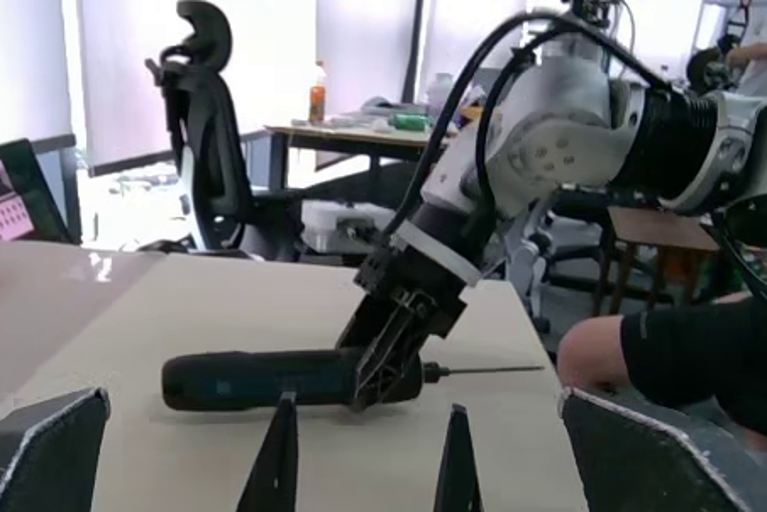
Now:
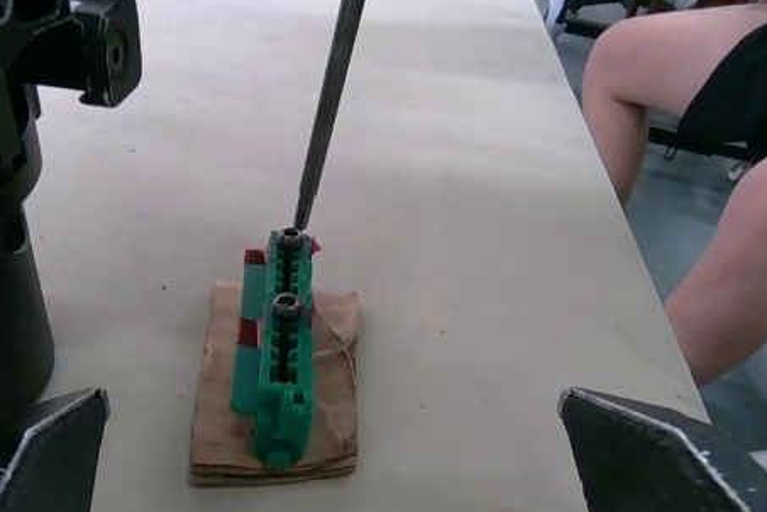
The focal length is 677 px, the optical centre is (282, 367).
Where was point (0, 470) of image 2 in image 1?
on the gripper
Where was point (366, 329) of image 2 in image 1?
out of view
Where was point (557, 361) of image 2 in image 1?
out of view
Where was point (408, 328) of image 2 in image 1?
out of view
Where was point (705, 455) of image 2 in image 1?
on the gripper
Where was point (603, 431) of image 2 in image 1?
on the gripper
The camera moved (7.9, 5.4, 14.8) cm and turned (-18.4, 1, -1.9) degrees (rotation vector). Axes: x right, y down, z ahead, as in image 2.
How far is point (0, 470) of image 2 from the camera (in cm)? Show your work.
In image 1: it moves with the camera, so can't triangulate
Depth by eye ≈ 6.8 cm
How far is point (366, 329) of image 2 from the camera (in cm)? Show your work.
In image 1: out of view, so can't triangulate
Depth by eye ≈ 13.7 cm
